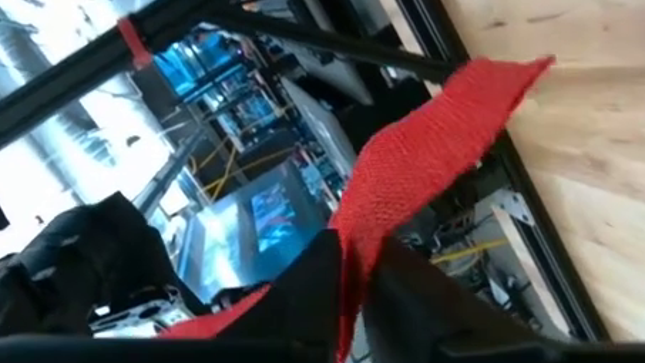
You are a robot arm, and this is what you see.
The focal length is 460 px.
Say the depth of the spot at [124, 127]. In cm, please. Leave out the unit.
468.8
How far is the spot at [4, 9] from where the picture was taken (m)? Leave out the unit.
4.100
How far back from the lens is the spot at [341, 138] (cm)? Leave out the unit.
95.3
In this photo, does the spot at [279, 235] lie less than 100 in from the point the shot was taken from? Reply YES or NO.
YES
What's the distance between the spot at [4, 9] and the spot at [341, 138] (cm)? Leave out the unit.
458.3
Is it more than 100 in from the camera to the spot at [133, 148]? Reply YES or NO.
YES
